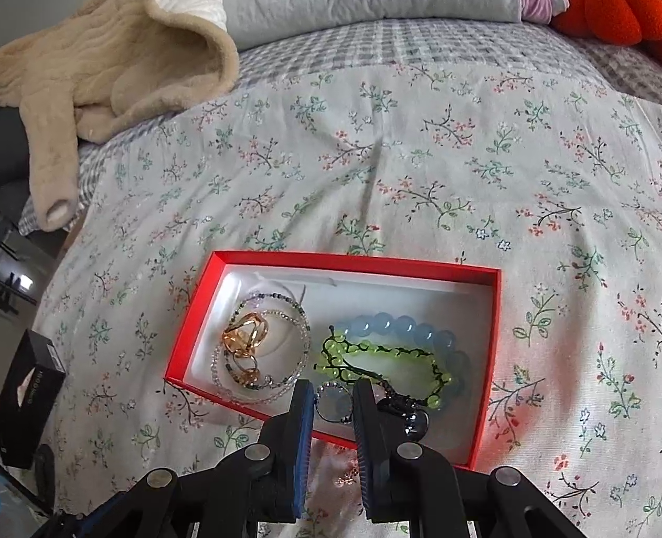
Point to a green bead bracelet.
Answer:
[375,357]

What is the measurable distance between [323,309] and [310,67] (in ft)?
1.17

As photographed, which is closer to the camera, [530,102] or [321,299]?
[321,299]

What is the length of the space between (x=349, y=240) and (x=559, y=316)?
161 mm

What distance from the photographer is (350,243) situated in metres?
0.24

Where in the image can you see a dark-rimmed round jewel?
[335,405]

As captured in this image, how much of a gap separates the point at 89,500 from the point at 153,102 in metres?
0.60

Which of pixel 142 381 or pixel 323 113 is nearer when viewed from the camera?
pixel 142 381

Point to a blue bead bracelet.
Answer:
(399, 327)

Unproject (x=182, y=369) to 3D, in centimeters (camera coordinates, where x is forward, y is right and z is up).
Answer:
(18.3, -9.5, -6.2)

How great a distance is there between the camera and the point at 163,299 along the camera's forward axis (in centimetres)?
27.9

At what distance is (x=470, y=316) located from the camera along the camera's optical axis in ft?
0.47

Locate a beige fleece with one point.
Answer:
(124, 59)

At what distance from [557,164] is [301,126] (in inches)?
11.21

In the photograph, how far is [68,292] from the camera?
0.35m

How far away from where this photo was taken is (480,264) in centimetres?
20.2

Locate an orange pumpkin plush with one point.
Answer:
[628,6]

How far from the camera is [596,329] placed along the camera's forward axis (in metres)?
0.15

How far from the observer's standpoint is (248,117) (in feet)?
1.26

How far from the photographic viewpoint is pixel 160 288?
0.29 m

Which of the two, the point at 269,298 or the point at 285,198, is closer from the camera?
the point at 269,298

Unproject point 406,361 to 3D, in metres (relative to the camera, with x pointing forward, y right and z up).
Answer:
(0.147, 0.036, -0.044)

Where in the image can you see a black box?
(30,400)
